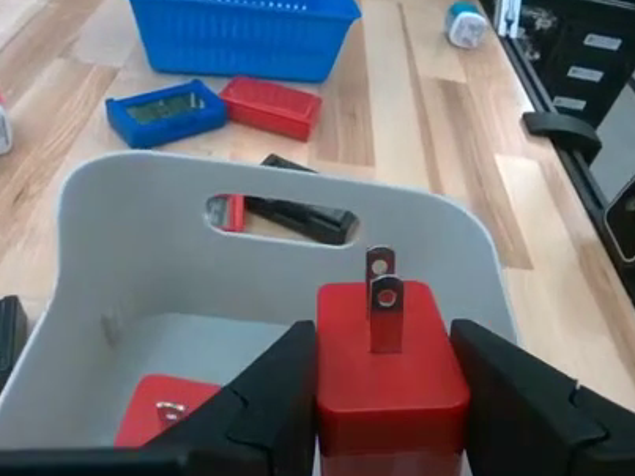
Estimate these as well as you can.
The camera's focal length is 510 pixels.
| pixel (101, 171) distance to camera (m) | 0.17 |
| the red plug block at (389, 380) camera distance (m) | 0.09 |
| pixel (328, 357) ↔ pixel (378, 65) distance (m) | 0.38 |
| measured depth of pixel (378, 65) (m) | 0.44 |
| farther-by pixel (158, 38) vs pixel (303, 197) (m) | 0.16 |
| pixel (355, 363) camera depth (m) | 0.10 |
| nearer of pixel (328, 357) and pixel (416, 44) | pixel (328, 357) |
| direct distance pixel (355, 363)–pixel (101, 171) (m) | 0.11 |
